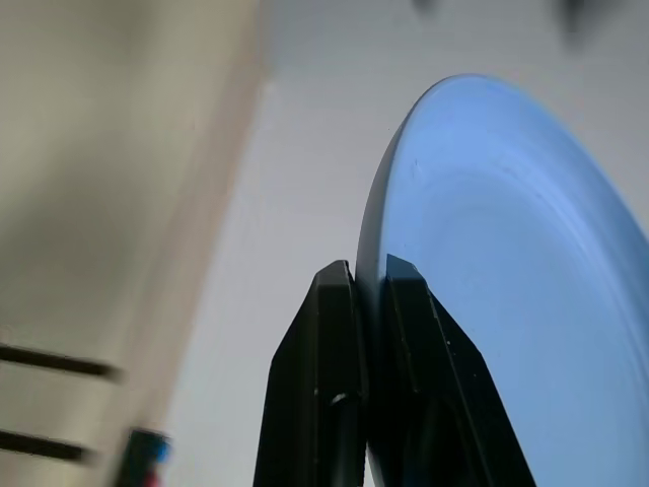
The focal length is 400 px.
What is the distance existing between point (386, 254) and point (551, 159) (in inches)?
5.87

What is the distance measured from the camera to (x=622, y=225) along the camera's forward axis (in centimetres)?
20.3

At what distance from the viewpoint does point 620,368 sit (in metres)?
0.18

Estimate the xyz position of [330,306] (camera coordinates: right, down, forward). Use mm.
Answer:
(2, 11, 72)

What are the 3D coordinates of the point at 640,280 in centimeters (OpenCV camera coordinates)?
(16.2, 1.8, 19.9)

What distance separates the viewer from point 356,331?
6.8 cm

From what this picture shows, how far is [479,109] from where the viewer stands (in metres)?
0.15

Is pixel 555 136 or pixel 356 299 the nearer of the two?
pixel 356 299

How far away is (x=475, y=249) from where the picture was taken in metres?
0.15

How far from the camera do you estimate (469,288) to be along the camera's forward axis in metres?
0.14

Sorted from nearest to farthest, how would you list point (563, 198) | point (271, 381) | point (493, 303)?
point (271, 381)
point (493, 303)
point (563, 198)

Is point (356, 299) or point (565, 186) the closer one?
point (356, 299)

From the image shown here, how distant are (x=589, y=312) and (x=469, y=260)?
8.9cm

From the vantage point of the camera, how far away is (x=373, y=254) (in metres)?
0.08

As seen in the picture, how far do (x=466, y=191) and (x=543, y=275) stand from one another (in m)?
0.06

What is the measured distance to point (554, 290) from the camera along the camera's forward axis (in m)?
0.17

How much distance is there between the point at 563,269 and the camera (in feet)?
0.60

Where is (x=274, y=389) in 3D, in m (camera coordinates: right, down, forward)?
(-0.007, 0.023, 0.063)

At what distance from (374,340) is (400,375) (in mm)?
11

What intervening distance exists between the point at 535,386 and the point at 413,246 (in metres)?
0.08

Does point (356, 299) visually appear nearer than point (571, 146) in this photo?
Yes

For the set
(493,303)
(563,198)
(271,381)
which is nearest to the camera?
(271,381)
